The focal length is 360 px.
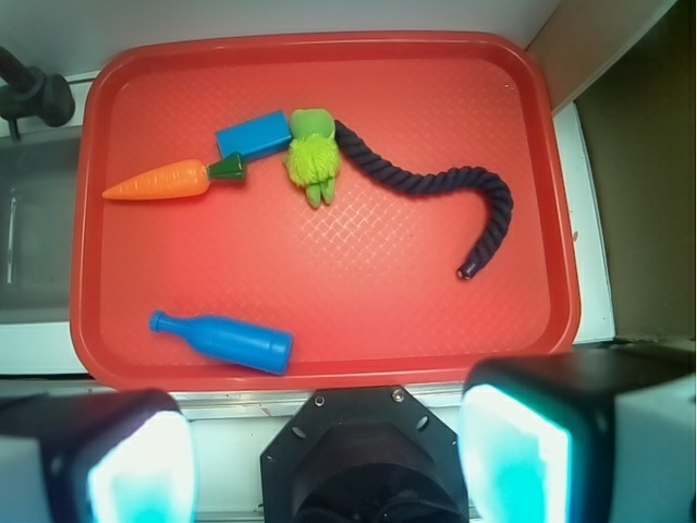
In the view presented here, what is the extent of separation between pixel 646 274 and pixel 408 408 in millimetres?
218

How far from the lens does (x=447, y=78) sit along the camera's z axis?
313mm

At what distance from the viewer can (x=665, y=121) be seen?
8.96 inches

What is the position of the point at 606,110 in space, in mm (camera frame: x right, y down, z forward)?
(235, -133, 285)

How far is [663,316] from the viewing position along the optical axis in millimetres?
254

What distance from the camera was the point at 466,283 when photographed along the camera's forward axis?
29.6cm

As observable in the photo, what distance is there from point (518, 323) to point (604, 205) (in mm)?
132

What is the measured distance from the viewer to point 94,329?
0.932 ft

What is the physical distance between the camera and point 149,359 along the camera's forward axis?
288 mm

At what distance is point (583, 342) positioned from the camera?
0.300 meters

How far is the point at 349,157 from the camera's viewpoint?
300mm

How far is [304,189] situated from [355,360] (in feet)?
0.480

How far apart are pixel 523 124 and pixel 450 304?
0.575 feet

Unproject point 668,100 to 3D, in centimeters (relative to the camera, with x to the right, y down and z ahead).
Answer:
(23.7, -11.6, 22.1)

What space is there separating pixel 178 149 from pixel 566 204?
33.4 cm

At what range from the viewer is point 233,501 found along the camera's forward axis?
11.10 inches

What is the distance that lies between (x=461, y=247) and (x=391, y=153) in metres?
0.099

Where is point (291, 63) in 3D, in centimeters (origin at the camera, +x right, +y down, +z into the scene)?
(-3.5, -18.0, 31.2)
